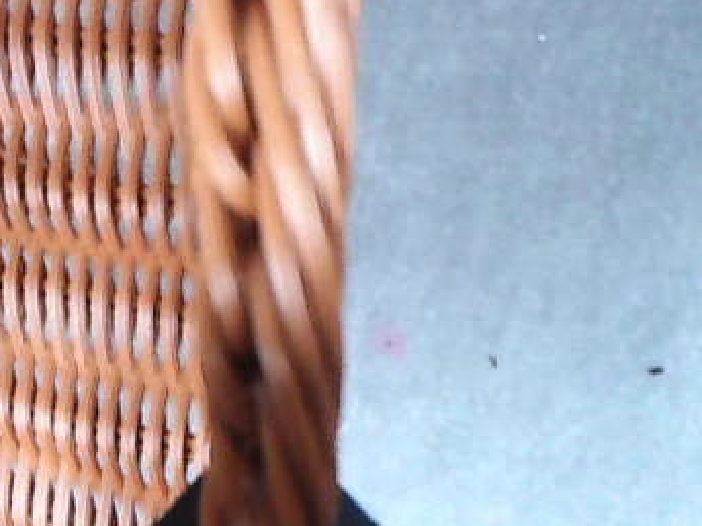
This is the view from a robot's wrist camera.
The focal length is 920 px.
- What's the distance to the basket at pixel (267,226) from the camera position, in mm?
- ~88 mm.
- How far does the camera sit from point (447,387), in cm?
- ~34.2 cm.
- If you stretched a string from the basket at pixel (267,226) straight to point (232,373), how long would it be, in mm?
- ~15 mm.
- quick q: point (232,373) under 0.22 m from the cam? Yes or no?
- Yes.
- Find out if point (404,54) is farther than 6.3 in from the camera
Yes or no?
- Yes.
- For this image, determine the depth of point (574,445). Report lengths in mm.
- ~336 mm.
